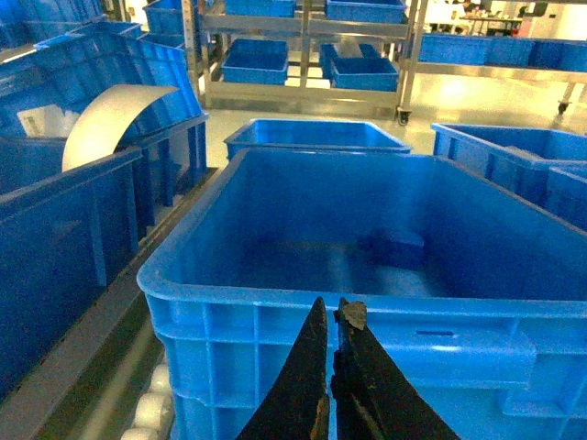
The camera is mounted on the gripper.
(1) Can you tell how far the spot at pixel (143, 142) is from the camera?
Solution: 0.586 m
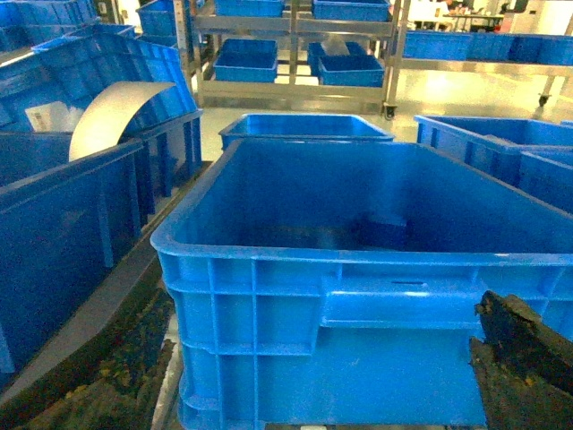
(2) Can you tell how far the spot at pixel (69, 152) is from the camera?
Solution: 0.577 m
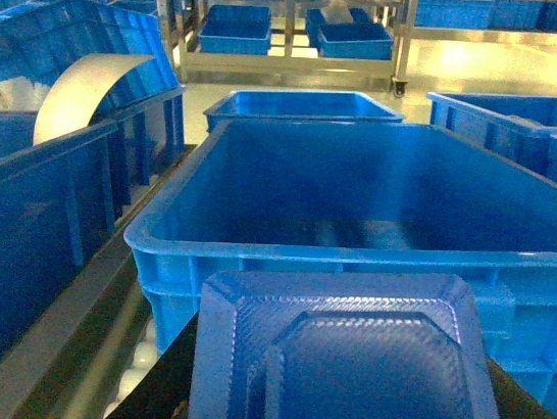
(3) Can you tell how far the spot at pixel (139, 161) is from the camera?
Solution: 0.753 m
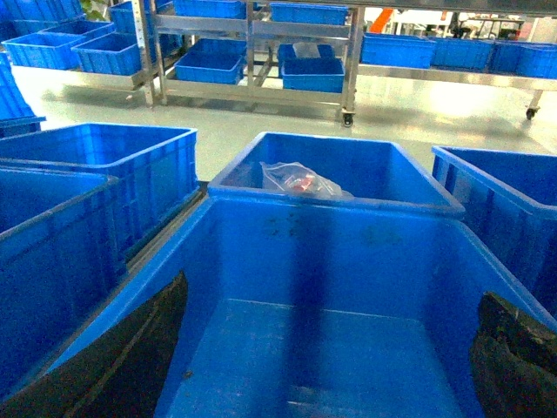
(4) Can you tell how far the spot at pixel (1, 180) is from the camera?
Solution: 0.521 m
